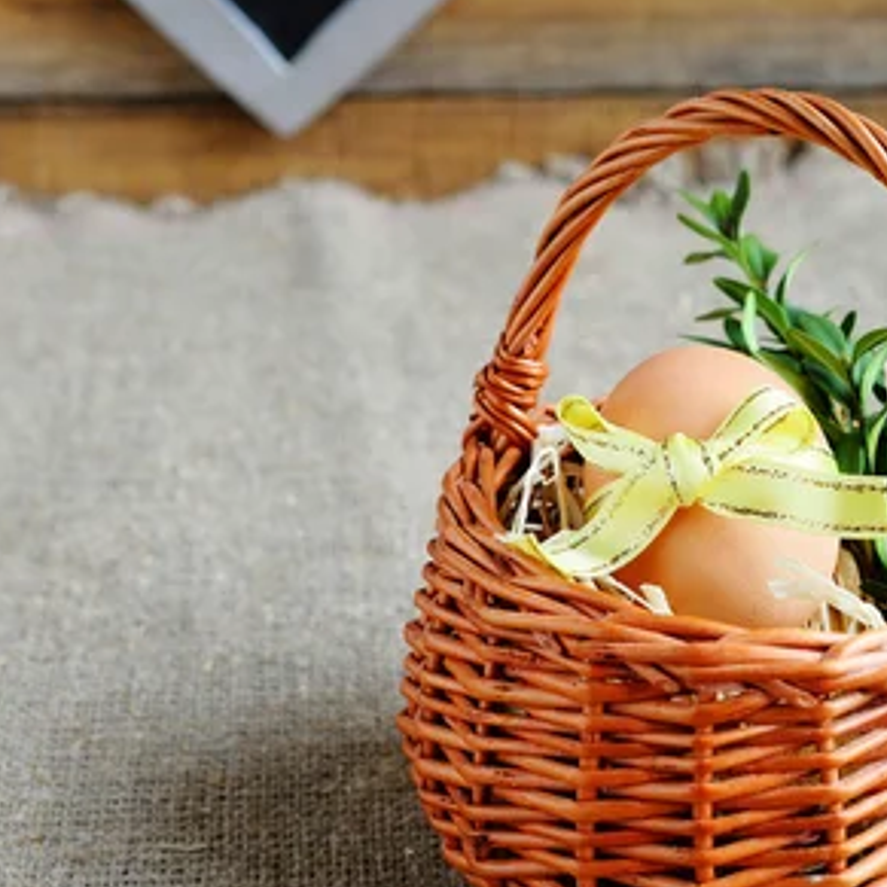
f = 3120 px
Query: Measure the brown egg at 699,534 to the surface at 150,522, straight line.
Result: 9.6 inches
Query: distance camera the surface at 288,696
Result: 28.7 inches
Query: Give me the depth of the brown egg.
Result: 24.2 inches
